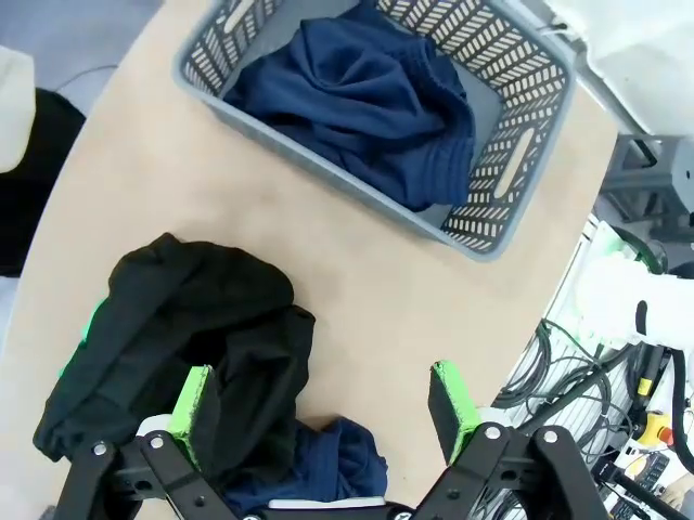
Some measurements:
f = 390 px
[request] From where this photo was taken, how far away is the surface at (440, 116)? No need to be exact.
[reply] The camera is 29 cm from the surface at (440, 116).
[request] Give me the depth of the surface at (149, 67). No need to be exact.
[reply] The depth is 35 cm.
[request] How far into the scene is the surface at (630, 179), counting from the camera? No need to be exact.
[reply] The depth is 129 cm.
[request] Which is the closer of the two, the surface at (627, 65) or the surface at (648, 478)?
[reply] The surface at (648, 478), by the look of it.
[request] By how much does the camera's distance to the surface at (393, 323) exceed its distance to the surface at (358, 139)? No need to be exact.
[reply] It's 14 cm deeper.
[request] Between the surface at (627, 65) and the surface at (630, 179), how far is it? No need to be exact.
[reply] About 48 cm.
